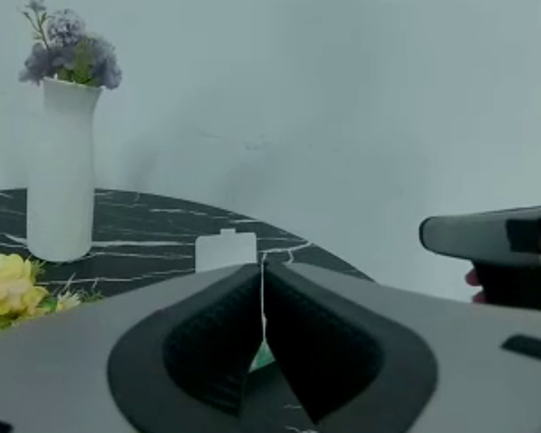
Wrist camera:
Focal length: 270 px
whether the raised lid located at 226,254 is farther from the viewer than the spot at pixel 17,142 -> No.
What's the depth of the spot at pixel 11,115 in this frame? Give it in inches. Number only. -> 14.5
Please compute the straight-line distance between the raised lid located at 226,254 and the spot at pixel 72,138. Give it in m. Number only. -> 0.243
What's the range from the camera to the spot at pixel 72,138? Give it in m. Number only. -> 0.284
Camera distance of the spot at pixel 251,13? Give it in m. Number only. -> 0.533
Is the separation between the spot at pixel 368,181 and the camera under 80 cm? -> Yes.
